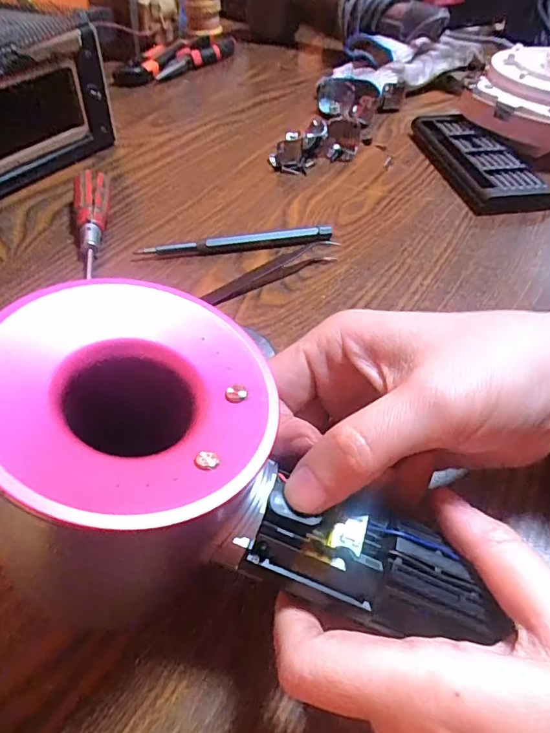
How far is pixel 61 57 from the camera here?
369 millimetres

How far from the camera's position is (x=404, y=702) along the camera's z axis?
0.119 m

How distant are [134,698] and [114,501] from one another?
10.3cm

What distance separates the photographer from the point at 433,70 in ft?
1.839

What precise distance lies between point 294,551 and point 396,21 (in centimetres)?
67.1

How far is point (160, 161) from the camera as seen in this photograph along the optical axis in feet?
1.412

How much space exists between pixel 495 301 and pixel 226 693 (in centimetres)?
27.0

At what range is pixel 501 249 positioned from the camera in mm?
359

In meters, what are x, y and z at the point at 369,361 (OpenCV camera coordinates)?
(0.031, -0.002, 0.159)

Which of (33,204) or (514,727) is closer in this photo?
(514,727)

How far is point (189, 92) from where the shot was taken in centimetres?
54.2

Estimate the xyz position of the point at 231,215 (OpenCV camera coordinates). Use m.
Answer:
(-0.033, -0.118, 0.380)

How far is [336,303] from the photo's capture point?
311 millimetres

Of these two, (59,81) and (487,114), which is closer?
(59,81)

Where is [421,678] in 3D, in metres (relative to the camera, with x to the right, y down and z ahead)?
(0.036, 0.076, 0.119)

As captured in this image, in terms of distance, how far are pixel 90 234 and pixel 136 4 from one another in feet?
1.369

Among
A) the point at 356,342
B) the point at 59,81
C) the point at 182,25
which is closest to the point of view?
the point at 356,342

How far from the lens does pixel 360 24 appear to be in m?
0.614

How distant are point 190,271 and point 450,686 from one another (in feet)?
0.896

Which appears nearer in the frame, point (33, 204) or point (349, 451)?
point (349, 451)

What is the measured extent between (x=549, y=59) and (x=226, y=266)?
37.6 centimetres

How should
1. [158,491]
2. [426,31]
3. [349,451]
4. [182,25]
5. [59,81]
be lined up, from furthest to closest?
1. [182,25]
2. [426,31]
3. [59,81]
4. [349,451]
5. [158,491]

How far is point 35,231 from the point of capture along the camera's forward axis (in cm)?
35.3
